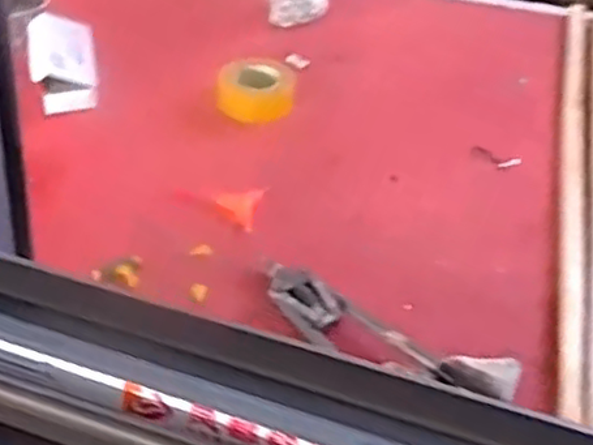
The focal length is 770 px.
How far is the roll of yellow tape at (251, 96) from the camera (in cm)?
131.9
